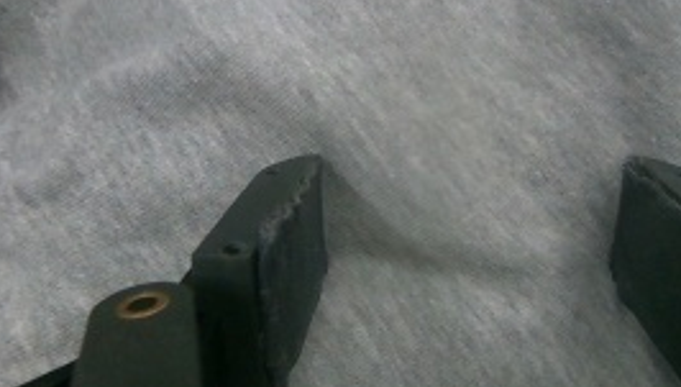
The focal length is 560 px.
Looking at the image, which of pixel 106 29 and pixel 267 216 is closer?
pixel 267 216

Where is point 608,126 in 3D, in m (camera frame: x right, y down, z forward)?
(0.050, -0.012, 0.099)

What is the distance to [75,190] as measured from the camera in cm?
10.8

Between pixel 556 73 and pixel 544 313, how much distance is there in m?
0.048

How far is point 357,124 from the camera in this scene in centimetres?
10.1

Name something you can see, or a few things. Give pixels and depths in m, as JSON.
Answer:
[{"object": "cloth", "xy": [492, 44], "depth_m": 0.112}]

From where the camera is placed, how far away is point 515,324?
0.089 meters

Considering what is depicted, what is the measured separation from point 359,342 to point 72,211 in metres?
0.056

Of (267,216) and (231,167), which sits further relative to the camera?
(231,167)

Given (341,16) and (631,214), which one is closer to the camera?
(631,214)

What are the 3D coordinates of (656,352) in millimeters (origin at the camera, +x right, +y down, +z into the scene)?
(51, 26, 85)

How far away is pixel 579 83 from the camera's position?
0.104m

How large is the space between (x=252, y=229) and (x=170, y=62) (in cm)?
5.4

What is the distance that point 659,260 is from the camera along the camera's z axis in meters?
0.079

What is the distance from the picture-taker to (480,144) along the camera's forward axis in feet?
0.331

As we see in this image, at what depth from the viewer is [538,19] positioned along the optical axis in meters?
0.113

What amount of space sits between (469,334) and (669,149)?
5.0cm

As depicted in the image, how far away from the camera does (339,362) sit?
9.2cm
